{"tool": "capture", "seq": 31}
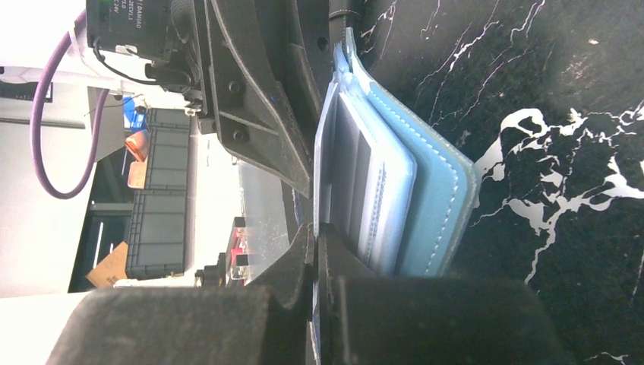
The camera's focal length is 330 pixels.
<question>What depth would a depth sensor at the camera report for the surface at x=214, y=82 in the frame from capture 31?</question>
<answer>Roughly 0.182 m from the viewpoint.</answer>
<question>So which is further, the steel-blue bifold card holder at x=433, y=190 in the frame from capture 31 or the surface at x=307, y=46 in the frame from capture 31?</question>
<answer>My answer is the surface at x=307, y=46 in the frame from capture 31.</answer>
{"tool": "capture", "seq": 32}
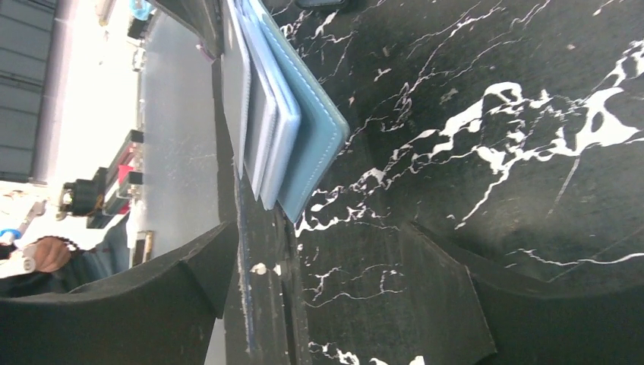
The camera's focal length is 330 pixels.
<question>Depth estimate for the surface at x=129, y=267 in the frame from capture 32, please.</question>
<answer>Estimated at 0.778 m.</answer>
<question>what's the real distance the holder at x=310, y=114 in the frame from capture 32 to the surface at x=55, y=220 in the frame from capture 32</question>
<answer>Estimated: 1.127 m.</answer>
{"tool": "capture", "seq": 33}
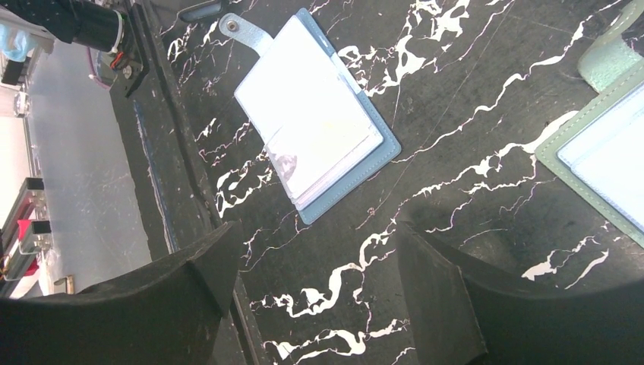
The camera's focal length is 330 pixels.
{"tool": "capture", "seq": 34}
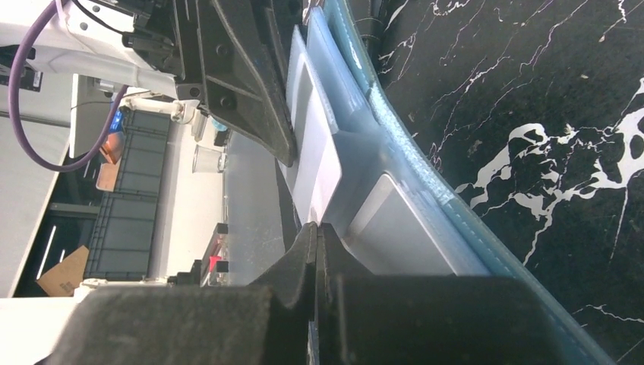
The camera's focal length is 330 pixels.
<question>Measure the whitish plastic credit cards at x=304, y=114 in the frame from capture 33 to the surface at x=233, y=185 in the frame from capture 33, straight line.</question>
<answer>Looks like 0.119 m.</answer>
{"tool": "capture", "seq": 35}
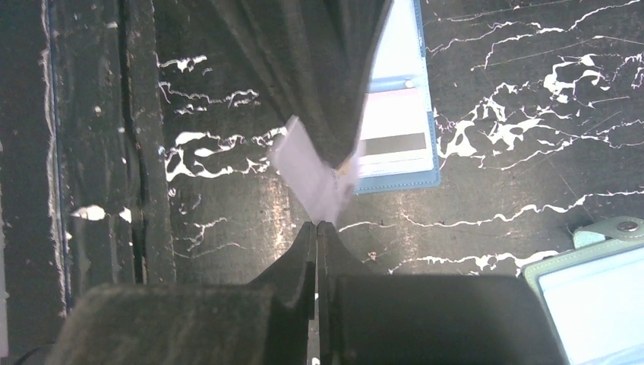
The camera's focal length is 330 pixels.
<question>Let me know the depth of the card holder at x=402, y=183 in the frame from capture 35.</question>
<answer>Approximately 0.251 m.</answer>
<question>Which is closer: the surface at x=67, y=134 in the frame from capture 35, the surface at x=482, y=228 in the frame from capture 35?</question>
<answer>I'd say the surface at x=482, y=228 in the frame from capture 35.</answer>
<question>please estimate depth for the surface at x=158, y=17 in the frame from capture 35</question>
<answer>The depth is 0.285 m.</answer>
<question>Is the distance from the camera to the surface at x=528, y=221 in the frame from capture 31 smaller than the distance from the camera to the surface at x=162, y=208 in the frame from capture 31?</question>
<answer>yes</answer>
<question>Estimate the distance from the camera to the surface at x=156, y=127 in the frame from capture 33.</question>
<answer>0.441 m from the camera.</answer>
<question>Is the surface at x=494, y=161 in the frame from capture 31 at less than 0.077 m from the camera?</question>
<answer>no</answer>
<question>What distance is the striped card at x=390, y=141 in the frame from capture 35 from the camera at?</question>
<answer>Looks like 0.247 m.</answer>
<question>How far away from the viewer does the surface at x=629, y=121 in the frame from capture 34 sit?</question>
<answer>It's about 0.143 m away.</answer>
